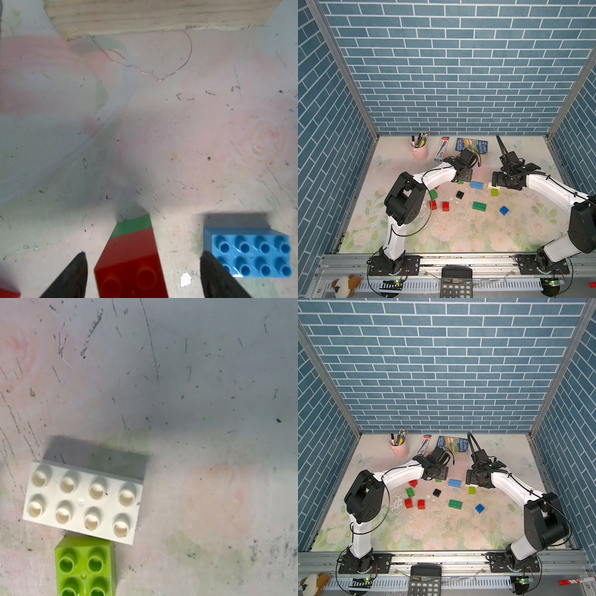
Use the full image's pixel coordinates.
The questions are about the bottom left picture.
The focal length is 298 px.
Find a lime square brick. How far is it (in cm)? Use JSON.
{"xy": [85, 574], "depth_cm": 16.9}
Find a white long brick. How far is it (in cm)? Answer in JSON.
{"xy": [84, 499], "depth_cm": 16.7}
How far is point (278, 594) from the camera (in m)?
0.173
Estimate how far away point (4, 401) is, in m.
0.189
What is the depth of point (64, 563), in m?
0.169
